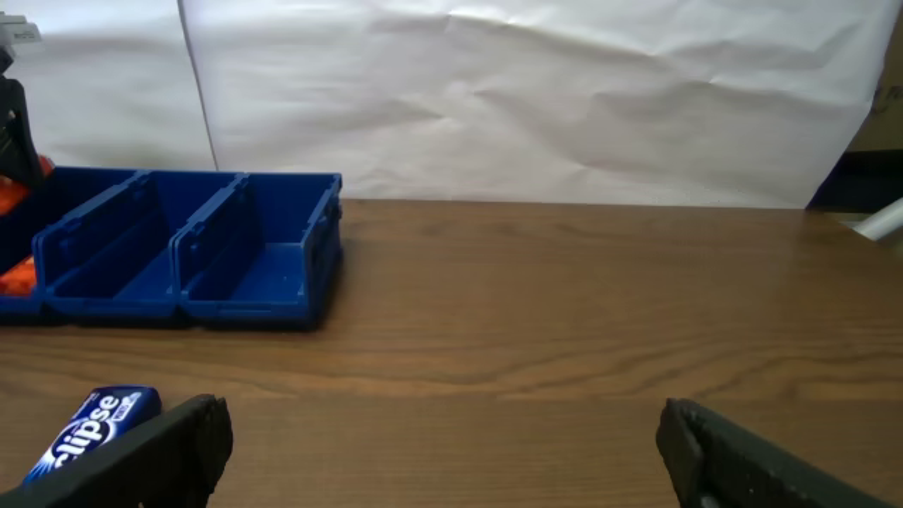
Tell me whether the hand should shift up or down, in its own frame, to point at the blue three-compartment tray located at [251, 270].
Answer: down
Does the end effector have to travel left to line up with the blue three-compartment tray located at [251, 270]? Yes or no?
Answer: yes
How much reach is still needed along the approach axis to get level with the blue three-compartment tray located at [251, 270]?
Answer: ~12.3 inches
